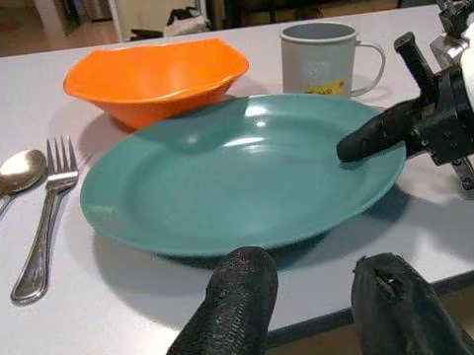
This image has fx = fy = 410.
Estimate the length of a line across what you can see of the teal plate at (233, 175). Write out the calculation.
Physical size ≈ 22.3 cm
Endpoints: (81, 198), (403, 151)
Apparent size = sqrt((403 - 81)^2 + (198 - 151)^2) = 325 px
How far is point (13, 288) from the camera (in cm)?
24.4
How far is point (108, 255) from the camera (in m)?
0.26
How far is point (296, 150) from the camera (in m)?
0.35
